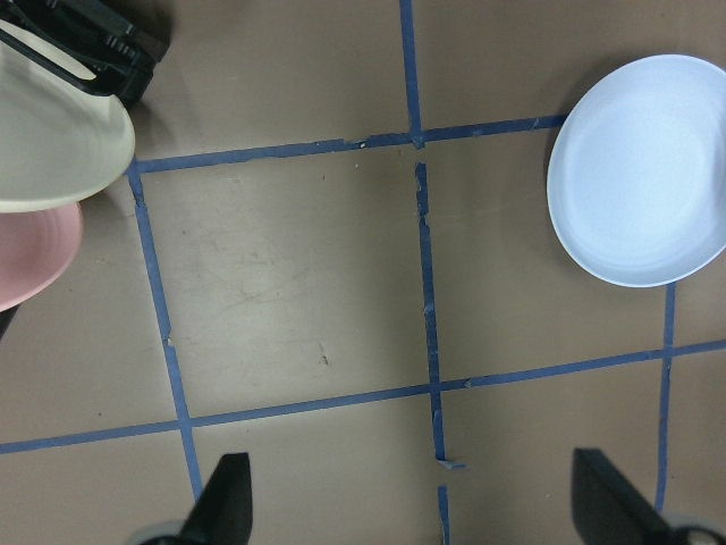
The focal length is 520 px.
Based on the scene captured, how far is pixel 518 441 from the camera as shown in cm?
54.1

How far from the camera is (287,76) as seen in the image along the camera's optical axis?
42.8 cm

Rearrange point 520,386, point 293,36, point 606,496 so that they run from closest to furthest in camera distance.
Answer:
point 606,496 → point 293,36 → point 520,386

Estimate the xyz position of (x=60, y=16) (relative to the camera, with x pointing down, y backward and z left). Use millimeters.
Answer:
(-183, -374, 220)

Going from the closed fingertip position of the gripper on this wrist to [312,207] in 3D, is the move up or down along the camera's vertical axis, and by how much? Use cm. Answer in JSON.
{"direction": "up", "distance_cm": 11.5}

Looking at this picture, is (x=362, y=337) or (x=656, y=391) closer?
(x=362, y=337)

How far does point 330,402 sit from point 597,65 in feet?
1.273

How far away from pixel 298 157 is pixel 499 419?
1.064ft

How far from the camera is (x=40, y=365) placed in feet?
1.531

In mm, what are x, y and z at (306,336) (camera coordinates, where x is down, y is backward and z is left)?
(60, -487, 57)

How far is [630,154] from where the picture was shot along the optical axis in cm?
47.2

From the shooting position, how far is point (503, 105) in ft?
1.484

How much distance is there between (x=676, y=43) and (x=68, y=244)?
1.727 feet

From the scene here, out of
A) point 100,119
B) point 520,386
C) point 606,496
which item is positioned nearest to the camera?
point 606,496

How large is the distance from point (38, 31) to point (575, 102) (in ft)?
1.390

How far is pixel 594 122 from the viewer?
0.458 meters

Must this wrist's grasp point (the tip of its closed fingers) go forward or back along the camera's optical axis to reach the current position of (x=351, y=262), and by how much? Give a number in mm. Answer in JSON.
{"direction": "forward", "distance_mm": 313}

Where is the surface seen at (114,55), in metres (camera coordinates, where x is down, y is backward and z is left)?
(-0.160, -0.386, 0.187)

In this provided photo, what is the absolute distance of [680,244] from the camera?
0.493 meters

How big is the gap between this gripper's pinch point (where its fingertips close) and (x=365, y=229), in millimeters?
322

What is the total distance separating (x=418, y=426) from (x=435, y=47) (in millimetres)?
352

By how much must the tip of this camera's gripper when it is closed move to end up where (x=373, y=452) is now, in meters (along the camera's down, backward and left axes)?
(0.123, -0.365, 0.006)

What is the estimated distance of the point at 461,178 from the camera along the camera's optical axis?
46.5 cm

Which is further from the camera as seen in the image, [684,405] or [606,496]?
[684,405]

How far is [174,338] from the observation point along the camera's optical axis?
47.4 centimetres

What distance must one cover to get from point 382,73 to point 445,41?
0.189 ft
